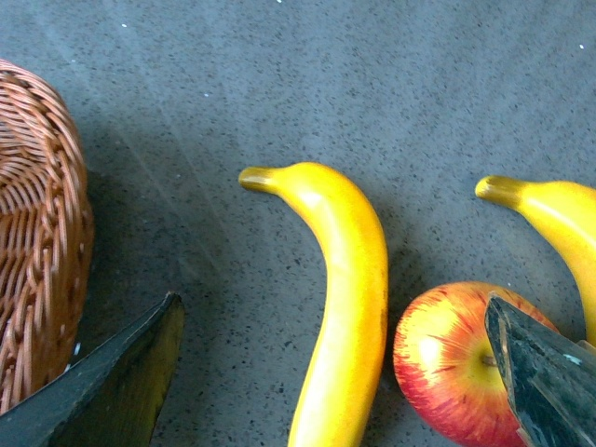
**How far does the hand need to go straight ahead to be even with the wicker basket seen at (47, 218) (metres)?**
Roughly 0.073m.

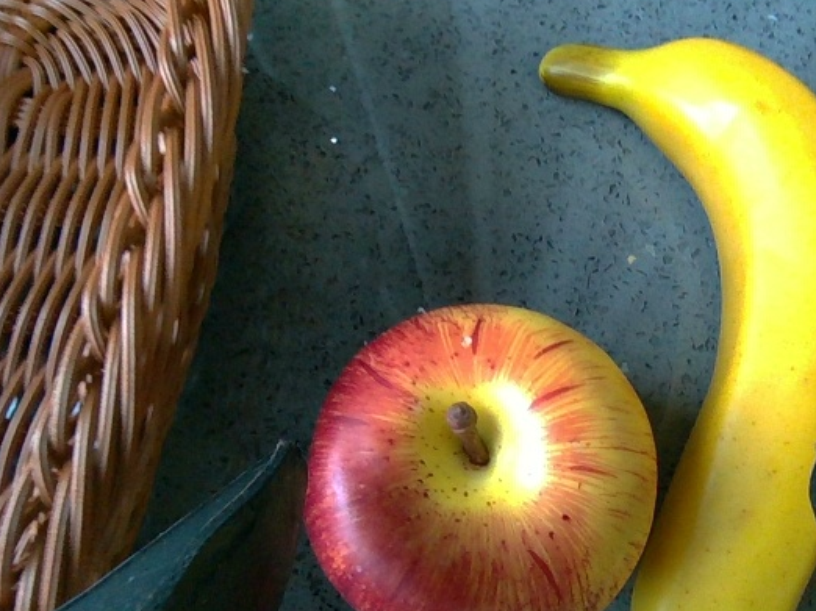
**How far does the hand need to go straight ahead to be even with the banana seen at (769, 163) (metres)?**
Roughly 0.086m.

